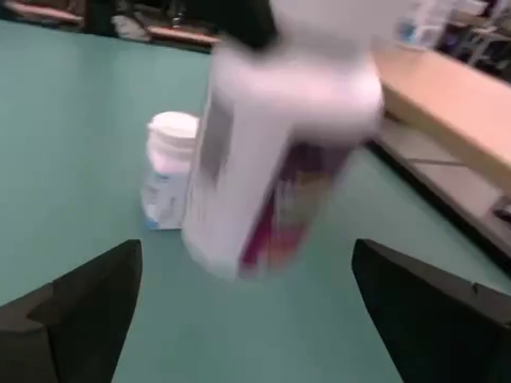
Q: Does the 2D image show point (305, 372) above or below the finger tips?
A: below
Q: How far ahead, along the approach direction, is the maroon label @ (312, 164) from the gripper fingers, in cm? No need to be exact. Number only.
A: 2
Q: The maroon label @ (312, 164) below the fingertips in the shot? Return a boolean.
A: false
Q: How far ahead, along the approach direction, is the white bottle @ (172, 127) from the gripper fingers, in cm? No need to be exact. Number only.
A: 15
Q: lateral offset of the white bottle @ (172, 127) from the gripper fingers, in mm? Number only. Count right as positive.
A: -40
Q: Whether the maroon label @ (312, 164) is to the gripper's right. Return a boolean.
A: true
